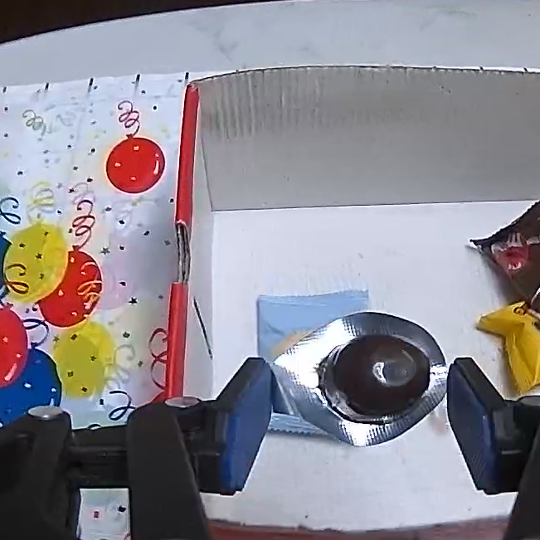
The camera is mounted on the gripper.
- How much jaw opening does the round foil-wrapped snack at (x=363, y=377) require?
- approximately 40 millimeters
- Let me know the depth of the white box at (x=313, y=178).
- approximately 367 millimeters
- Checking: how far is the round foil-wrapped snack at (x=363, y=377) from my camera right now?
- approximately 152 millimeters
